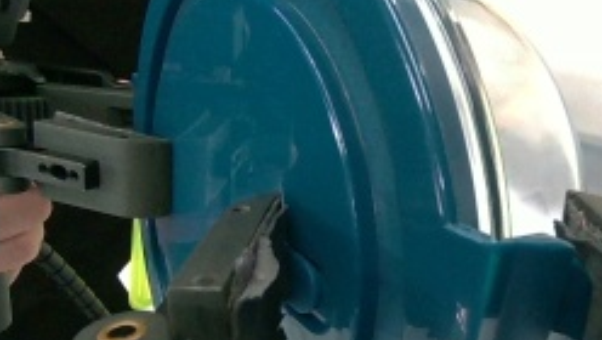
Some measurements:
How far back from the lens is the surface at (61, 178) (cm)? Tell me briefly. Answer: The depth of the surface at (61, 178) is 16.2 centimeters.
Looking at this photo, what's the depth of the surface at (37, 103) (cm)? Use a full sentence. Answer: Seen from the camera, the surface at (37, 103) lies at a depth of 21.5 centimeters.
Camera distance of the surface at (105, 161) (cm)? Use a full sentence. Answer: The distance between the lens and the surface at (105, 161) is 15.9 centimeters.
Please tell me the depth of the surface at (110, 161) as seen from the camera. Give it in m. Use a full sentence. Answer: The distance between the lens and the surface at (110, 161) is 0.158 meters.
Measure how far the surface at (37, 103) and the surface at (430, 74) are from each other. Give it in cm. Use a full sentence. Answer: The direct distance between the surface at (37, 103) and the surface at (430, 74) works out to 18.4 centimeters.
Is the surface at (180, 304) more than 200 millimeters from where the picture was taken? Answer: no
